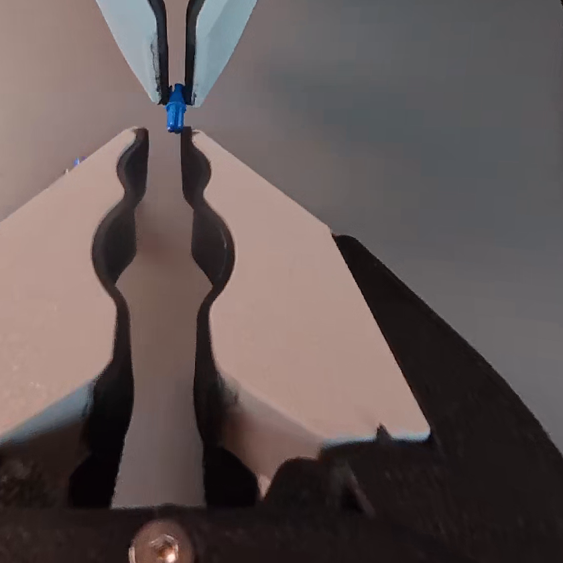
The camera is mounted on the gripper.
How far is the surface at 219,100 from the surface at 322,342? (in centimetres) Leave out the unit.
13.4
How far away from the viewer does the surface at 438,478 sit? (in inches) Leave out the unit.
2.8
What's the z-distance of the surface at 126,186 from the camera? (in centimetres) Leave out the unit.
10.5
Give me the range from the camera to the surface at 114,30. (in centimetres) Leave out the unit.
12.5
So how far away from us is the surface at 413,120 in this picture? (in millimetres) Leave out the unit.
194
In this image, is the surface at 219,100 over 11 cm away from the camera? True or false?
True
